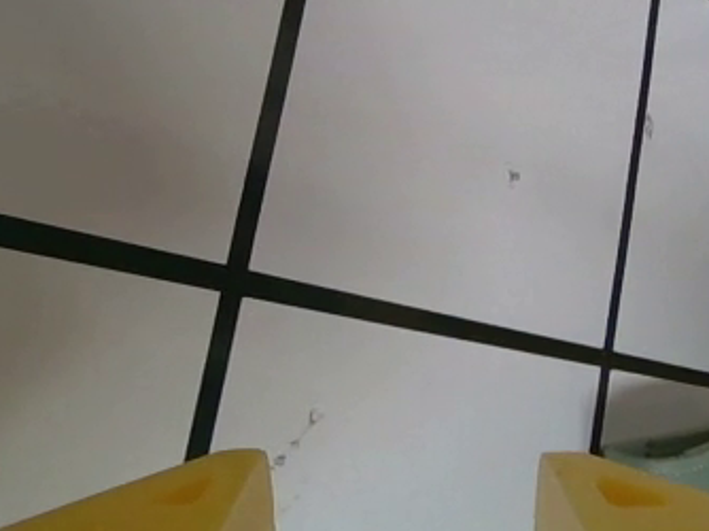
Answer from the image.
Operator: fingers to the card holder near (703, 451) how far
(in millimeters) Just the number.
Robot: 143
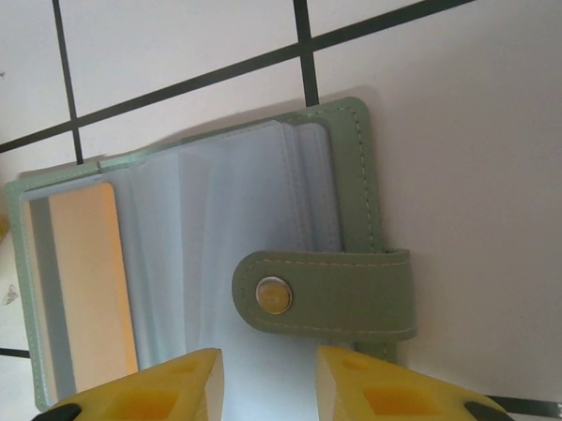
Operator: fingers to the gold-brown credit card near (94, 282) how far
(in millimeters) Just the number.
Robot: 82
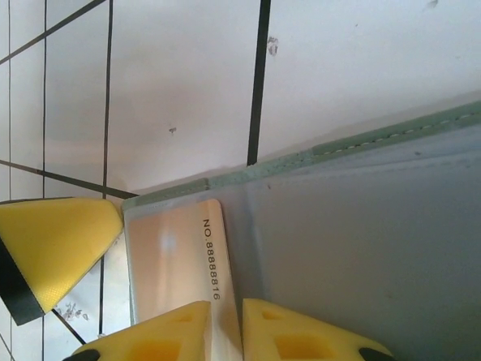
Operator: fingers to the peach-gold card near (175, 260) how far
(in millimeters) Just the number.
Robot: 32
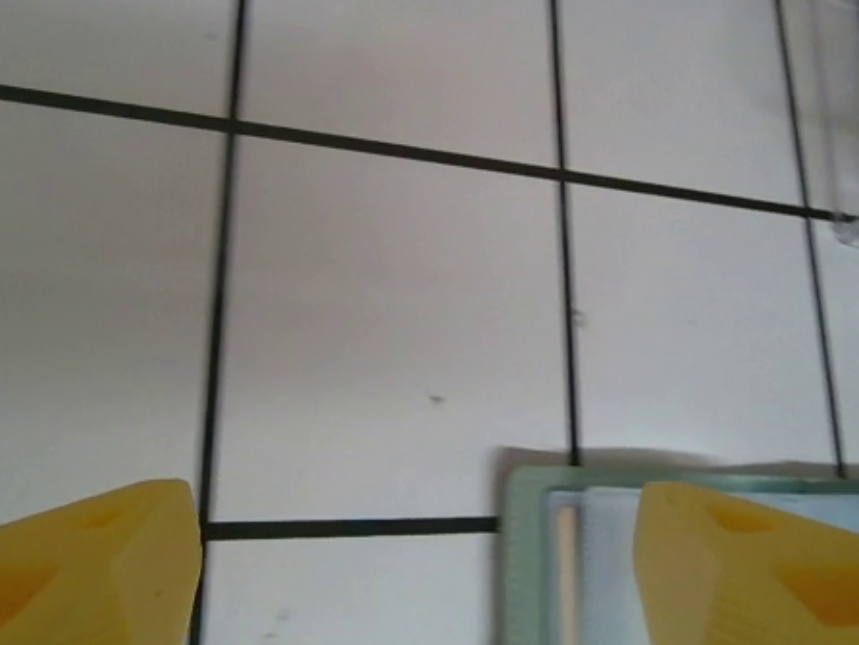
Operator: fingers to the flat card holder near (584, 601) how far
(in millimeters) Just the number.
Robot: 129
